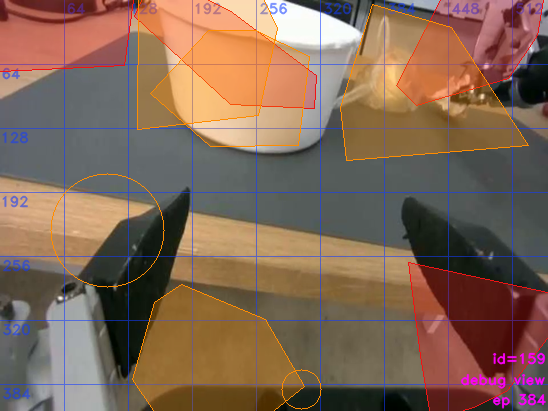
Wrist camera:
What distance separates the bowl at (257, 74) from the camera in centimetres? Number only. 24.3
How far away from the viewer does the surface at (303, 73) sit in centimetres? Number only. 25.3
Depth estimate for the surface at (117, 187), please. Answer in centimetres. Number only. 22.4
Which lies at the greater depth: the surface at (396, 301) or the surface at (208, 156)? surface at (208, 156)
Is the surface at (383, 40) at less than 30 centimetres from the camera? No.
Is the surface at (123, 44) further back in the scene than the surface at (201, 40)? Yes.
